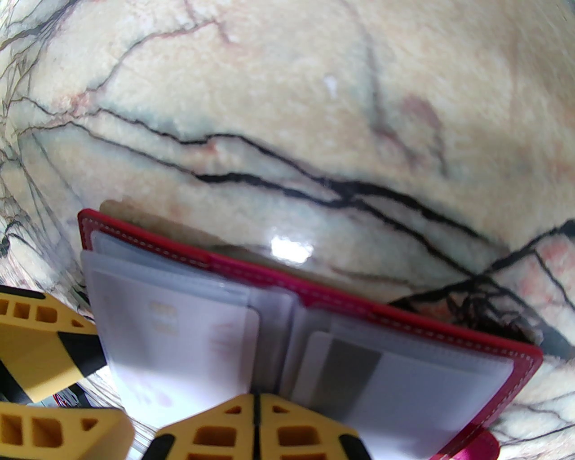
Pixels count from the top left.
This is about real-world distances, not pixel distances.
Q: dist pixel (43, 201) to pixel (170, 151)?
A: ~93 millimetres
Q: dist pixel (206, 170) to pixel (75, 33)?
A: ~84 millimetres
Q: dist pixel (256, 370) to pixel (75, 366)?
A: ~79 millimetres
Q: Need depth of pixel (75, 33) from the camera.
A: ~77 millimetres
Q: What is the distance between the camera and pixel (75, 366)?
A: ~97 millimetres
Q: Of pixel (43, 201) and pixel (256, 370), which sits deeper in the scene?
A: Pixel (43, 201)
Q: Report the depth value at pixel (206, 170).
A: ~74 millimetres
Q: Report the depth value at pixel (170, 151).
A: ~77 millimetres
